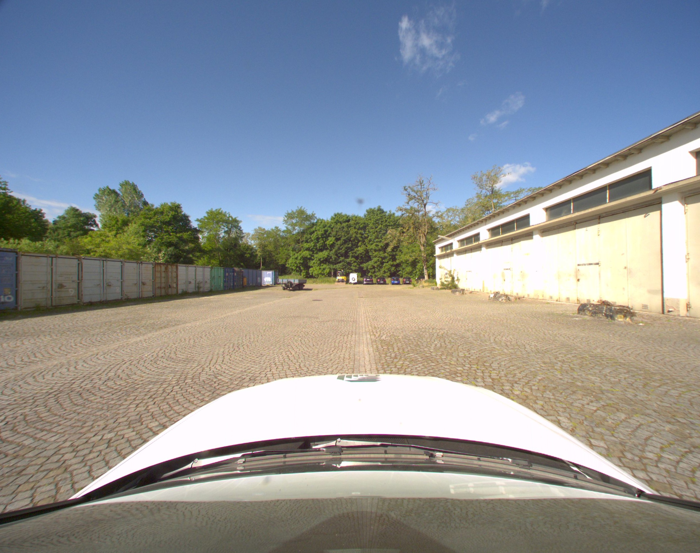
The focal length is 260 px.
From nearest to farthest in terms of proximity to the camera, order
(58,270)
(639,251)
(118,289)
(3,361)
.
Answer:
(3,361) < (639,251) < (58,270) < (118,289)

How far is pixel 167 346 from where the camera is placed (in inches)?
231

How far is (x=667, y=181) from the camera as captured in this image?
812 centimetres

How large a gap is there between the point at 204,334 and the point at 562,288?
594 inches

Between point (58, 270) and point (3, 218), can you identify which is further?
point (3, 218)

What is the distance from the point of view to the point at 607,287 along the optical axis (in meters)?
10.3

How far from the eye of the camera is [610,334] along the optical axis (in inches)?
240

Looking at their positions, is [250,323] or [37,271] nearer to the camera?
[250,323]

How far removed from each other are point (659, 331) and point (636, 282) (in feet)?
12.9

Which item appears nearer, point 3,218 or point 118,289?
point 118,289

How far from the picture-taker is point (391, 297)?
19.5m

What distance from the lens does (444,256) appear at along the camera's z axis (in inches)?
1170

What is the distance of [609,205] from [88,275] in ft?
79.5

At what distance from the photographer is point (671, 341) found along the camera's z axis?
5340mm

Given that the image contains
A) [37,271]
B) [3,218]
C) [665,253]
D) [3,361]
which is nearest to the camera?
[3,361]

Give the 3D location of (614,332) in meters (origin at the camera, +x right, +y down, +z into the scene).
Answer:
(6.26, 1.37, 6.33)

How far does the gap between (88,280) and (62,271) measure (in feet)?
4.42

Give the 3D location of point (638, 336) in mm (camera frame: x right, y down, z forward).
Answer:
(6324, 1365, 5850)

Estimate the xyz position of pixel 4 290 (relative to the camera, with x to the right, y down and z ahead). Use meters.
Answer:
(-14.20, 0.60, 10.61)

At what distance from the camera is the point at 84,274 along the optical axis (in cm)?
1383

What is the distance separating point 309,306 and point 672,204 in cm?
1411

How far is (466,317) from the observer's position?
9178mm

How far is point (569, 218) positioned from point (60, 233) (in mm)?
74778
